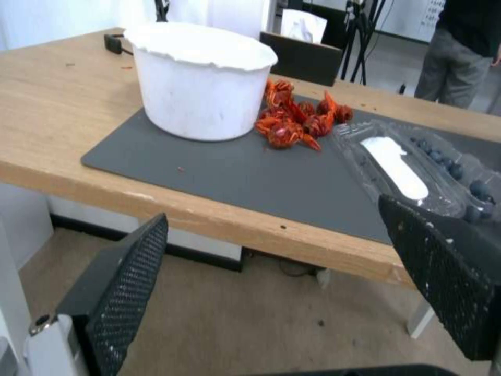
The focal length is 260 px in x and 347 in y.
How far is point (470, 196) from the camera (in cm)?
35.1
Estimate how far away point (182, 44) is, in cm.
46.8
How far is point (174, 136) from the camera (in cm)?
36.4
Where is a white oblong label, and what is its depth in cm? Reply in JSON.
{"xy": [394, 166], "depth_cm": 34.9}
